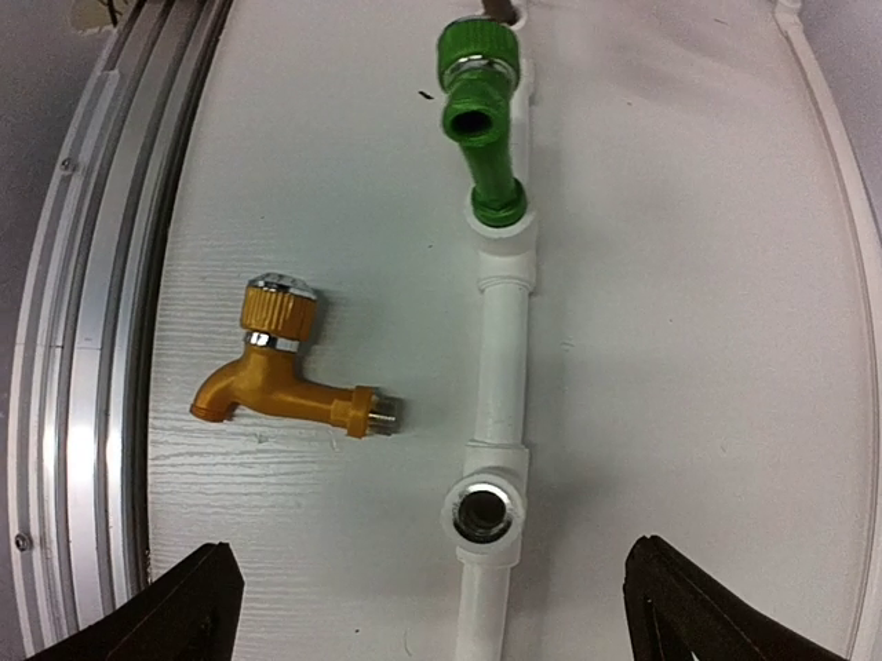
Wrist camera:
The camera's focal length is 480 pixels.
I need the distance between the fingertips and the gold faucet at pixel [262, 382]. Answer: 16.5 cm.
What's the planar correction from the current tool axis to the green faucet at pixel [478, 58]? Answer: Right: 1.8 cm and up: 11.1 cm.
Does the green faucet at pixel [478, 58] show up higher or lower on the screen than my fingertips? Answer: Higher.
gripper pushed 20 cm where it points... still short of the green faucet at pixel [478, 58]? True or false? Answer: False.
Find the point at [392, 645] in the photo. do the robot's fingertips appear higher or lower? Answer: Higher.
